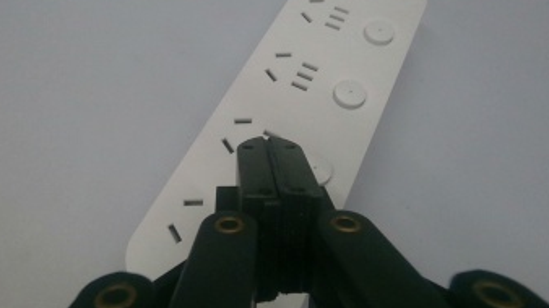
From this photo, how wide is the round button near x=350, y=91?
1.4 centimeters

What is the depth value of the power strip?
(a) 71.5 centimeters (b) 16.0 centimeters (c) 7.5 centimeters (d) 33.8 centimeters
(b)

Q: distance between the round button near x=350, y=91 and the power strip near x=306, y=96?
2.0 centimeters

